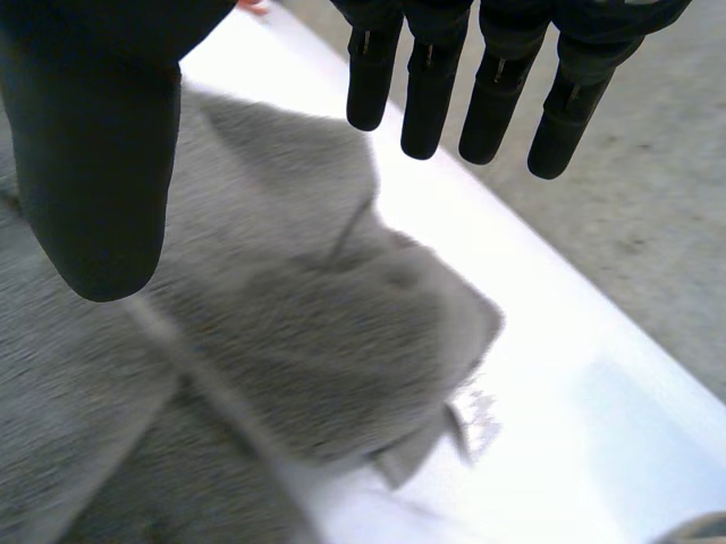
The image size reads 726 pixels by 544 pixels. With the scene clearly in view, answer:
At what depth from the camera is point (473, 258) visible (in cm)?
45.4

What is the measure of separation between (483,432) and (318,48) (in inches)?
26.97

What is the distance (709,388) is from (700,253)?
165mm

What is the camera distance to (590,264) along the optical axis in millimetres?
599

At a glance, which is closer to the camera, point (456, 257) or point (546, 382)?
point (546, 382)

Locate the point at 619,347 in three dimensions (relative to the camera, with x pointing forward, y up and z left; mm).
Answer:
(481, -86, -283)

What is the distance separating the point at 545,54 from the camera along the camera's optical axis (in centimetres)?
59.4

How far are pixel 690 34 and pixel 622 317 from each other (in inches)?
13.21

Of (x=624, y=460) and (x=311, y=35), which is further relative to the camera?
(x=311, y=35)

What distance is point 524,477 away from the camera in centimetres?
25.8

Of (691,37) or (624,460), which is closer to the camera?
(624,460)

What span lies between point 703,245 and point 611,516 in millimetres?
401

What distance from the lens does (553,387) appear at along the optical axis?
13.57 inches

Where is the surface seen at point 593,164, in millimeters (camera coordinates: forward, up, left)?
(579, 135, -306)

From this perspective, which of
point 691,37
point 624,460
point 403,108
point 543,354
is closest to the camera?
point 624,460

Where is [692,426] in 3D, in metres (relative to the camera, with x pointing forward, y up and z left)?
(0.427, -0.153, -0.322)

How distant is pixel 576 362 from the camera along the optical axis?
397 millimetres

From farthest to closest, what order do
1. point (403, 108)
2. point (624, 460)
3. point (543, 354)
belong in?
point (403, 108) > point (543, 354) > point (624, 460)

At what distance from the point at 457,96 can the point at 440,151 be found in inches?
3.32

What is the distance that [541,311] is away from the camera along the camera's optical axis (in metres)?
0.441

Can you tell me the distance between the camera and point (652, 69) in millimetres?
525

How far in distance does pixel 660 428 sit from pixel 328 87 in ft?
1.832

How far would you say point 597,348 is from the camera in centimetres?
44.5
